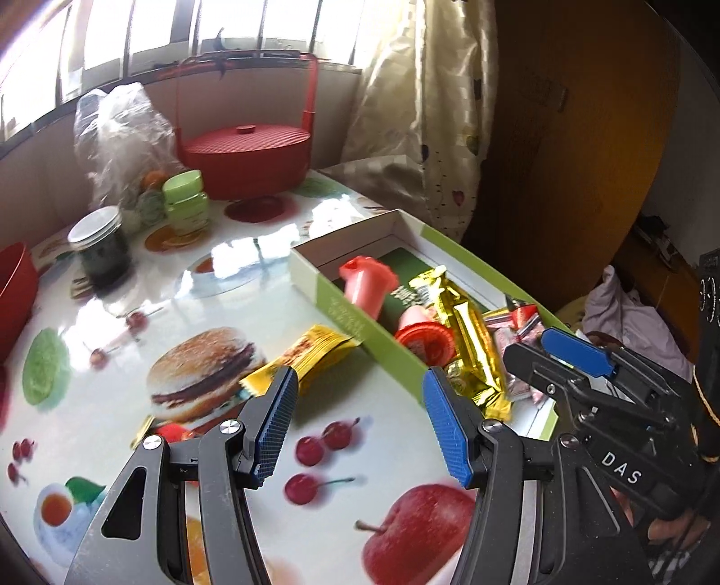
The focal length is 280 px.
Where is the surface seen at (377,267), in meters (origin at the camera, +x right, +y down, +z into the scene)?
(0.015, -0.026, 0.211)

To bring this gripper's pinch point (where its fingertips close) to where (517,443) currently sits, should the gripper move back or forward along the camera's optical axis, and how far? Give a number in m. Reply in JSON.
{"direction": "back", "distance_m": 0.067}

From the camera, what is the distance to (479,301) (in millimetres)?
264

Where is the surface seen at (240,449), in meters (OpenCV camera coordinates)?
(-0.036, 0.045, 0.070)

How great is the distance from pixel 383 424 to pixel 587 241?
915 mm

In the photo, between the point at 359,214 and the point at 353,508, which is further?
the point at 359,214

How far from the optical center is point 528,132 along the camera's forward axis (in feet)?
2.011

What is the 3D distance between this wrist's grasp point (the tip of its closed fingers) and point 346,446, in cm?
6.1

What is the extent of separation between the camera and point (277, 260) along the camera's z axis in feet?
0.872

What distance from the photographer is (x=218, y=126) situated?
1.339 ft

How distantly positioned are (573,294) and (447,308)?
877mm

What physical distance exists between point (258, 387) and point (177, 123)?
40.1 centimetres

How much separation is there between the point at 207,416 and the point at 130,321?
0.123m

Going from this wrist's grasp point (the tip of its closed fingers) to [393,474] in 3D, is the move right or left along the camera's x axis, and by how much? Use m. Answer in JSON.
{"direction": "right", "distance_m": 0.022}

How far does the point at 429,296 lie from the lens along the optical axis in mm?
230

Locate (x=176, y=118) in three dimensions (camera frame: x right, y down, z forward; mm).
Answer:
(-267, -270, 272)

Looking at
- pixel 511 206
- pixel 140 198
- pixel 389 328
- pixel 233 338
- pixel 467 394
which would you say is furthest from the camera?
pixel 511 206

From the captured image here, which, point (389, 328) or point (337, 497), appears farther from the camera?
point (389, 328)

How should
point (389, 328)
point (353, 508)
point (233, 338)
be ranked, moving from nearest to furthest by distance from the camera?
point (353, 508), point (233, 338), point (389, 328)

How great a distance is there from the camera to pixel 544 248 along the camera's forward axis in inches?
30.51

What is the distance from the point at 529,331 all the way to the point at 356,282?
0.462ft

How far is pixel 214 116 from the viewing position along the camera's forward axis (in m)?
0.390

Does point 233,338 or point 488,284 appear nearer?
point 233,338

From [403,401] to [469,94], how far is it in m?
0.668

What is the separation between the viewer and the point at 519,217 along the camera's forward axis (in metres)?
0.795

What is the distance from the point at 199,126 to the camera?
379mm

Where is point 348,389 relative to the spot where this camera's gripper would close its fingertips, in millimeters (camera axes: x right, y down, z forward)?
(-6, 25, 53)
